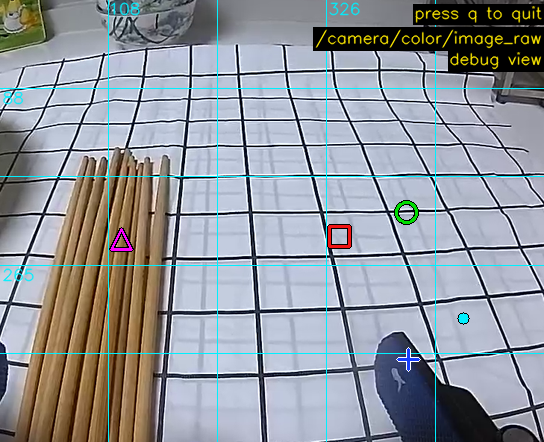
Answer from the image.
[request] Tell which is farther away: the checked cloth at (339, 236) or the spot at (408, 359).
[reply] The checked cloth at (339, 236), I'd say.
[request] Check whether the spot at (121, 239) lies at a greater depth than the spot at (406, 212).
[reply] No.
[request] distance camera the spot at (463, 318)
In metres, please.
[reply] The camera is 0.248 meters from the spot at (463, 318).
